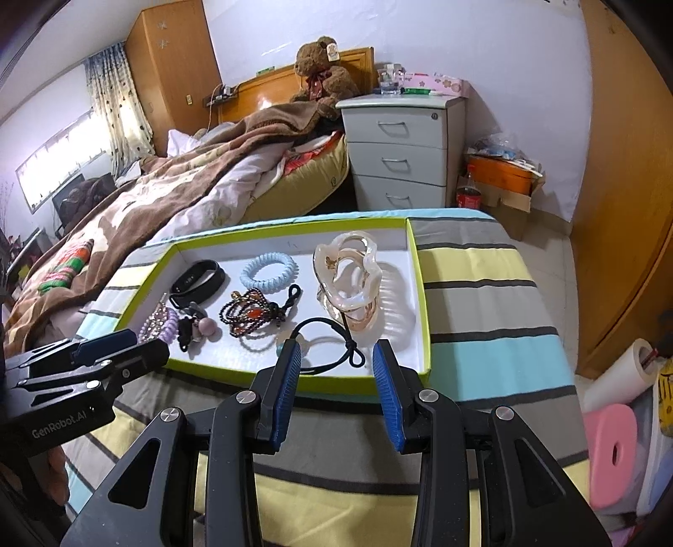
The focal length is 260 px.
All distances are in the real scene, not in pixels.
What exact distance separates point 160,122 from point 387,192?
209.6 centimetres

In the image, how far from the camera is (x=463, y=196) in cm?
87.1

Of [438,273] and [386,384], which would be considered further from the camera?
[438,273]

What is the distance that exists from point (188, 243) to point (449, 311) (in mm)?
294

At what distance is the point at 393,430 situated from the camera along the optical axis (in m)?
0.075

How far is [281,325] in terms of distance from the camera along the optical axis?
202mm

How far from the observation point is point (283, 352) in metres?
0.108

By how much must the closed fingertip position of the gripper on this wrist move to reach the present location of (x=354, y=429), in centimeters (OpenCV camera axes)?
(1.1, 5.2, 0.9)

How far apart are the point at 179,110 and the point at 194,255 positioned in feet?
6.807

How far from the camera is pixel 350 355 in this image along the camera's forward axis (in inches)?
6.55

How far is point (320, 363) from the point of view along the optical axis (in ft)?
0.570

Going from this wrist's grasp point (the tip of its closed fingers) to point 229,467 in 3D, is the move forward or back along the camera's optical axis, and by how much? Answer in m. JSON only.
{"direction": "back", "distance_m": 0.081}

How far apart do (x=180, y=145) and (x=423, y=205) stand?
1.770 m

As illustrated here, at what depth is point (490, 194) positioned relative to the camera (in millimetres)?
872

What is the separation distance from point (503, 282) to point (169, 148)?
7.388ft

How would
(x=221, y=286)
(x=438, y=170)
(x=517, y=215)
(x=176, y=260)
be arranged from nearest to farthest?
1. (x=221, y=286)
2. (x=176, y=260)
3. (x=438, y=170)
4. (x=517, y=215)

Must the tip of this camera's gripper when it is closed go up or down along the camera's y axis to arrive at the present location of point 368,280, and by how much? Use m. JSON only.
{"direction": "up", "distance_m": 0.038}

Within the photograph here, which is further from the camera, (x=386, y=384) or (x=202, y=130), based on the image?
(x=202, y=130)

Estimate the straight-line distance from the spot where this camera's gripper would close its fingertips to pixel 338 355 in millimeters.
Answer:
49

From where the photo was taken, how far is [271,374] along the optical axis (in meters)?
0.093

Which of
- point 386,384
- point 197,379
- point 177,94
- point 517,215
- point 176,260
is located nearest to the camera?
point 386,384

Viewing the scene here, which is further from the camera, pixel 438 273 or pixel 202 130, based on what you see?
pixel 202 130

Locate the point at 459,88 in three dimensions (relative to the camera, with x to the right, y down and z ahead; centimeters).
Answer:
(50.3, -78.1, 72.9)

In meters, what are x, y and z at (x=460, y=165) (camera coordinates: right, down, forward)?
(0.536, -0.498, 0.933)

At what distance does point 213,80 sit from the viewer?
4.999ft

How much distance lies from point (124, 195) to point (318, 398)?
158.9 centimetres

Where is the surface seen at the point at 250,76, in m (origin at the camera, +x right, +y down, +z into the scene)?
(-0.632, -1.554, 1.414)
